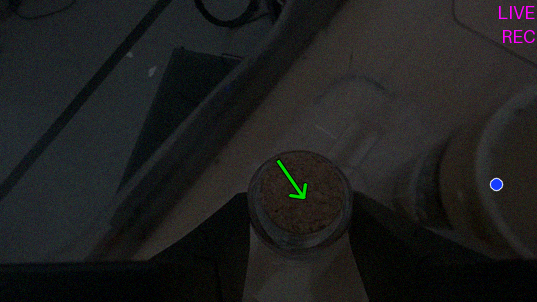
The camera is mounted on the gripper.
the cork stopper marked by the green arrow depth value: 8.6 centimetres
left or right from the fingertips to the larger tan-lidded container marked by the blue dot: right
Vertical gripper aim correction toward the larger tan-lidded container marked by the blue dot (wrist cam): up
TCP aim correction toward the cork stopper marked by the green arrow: right by 0.0 centimetres, then up by 1.3 centimetres
